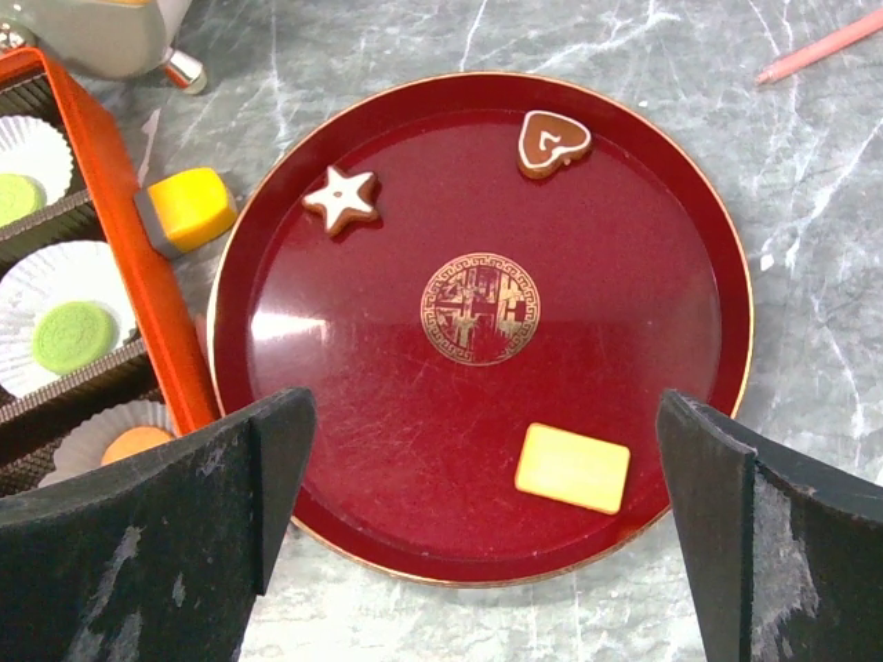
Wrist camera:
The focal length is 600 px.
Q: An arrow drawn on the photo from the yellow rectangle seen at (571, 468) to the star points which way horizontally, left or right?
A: left
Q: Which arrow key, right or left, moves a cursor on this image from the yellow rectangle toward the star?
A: left
